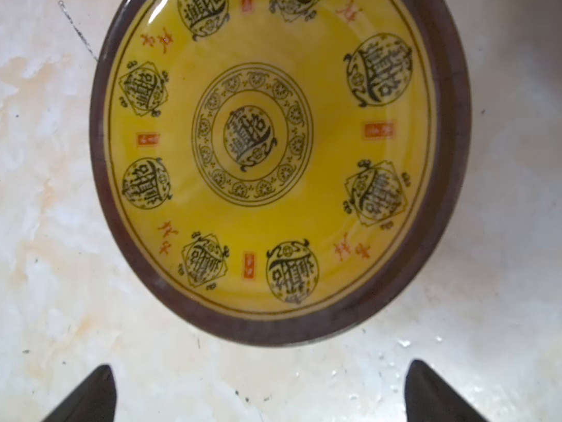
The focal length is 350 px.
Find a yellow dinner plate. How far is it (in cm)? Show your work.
Position in the image: (281, 120)
Endpoints: (92, 149), (469, 95)
Size in pixels = sqrt((469 - 92)**2 + (149 - 95)**2) = 381 px
True size ~ 15.4 cm
Depth = focal length * true size / size in pixels = 350 * 15.4 / 381 = 14.1 cm
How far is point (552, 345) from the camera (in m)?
0.11
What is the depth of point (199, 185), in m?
0.15
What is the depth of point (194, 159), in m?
0.15
